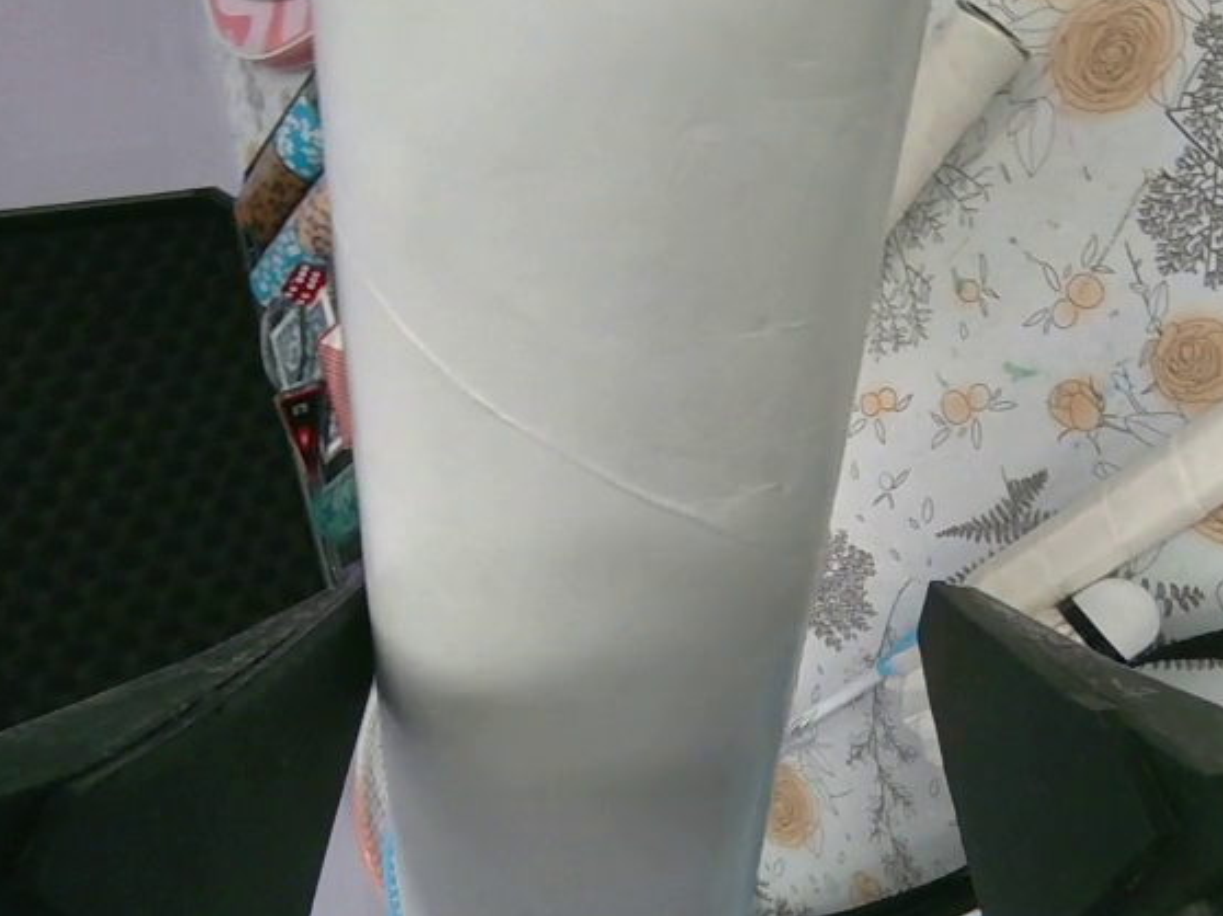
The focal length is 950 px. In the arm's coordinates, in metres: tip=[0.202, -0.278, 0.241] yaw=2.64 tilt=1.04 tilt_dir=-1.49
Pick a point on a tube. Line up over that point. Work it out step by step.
Tube: at (616, 395)
Going straight down, the gripper lands at: (659, 610)
Error right in the image: about 0.029 m (as if seen from straight overhead; perspective puts the point's pixel left of the landing spot)
Error up in the image: about 0.033 m
Image right, in the arm's axes = (cos(yaw), sin(yaw)) = (cos(2.64), sin(2.64)) = (-0.877, 0.481)
Image up, in the arm's axes = (-sin(yaw), cos(yaw)) = (-0.481, -0.877)
Move = error right * image right + error up * image up = 0.029 * (-0.877, 0.481) + 0.033 * (-0.481, -0.877) = (-0.041, -0.015) m
Goal = tip + move = (0.202, -0.278) + (-0.041, -0.015) = (0.161, -0.293) m
Distance to move = sqrt((-0.041)^2 + (-0.015)^2) = 0.044 m
Lined up to begin with (within 0.02 m)? 0.044 >= 0.02, so no
